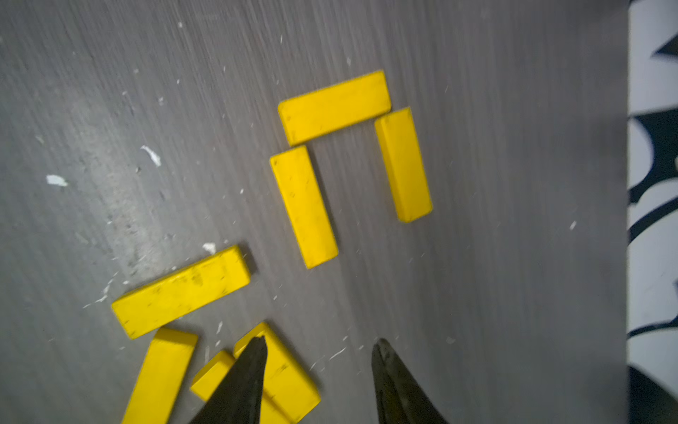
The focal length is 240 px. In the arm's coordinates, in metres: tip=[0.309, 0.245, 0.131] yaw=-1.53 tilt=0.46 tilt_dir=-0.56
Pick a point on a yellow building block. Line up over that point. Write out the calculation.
Yellow building block: pixel (333, 108)
Where the gripper would land: (295, 263)
Error right in the picture: about 0.027 m
Error up in the picture: about 0.118 m
Picture right, in the arm's axes = (cos(yaw), sin(yaw)) = (cos(-1.53), sin(-1.53)) = (0.041, -0.999)
Picture up, in the arm's axes = (-sin(yaw), cos(yaw)) = (0.999, 0.041)
Move = error right * picture right + error up * picture up = 0.027 * (0.041, -0.999) + 0.118 * (0.999, 0.041) = (0.119, -0.022) m
Target = tip + move = (0.309, 0.245) + (0.119, -0.022) = (0.428, 0.223) m
Length of the move = sqrt(0.119^2 + (-0.022)^2) = 0.121 m
Already lined up (within 0.02 m)? 0.121 >= 0.02, so no
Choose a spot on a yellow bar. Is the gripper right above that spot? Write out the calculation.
Yellow bar: pixel (290, 164)
Where the gripper would land: (295, 263)
Error right in the picture: about -0.006 m
Error up in the picture: about 0.077 m
Picture right, in the arm's axes = (cos(yaw), sin(yaw)) = (cos(-1.53), sin(-1.53)) = (0.041, -0.999)
Picture up, in the arm's axes = (-sin(yaw), cos(yaw)) = (0.999, 0.041)
Move = error right * picture right + error up * picture up = -0.006 * (0.041, -0.999) + 0.077 * (0.999, 0.041) = (0.077, 0.009) m
Target = tip + move = (0.309, 0.245) + (0.077, 0.009) = (0.386, 0.254) m
Length of the move = sqrt(0.077^2 + 0.009^2) = 0.078 m
Lined up (within 0.02 m)? 0.078 >= 0.02, so no
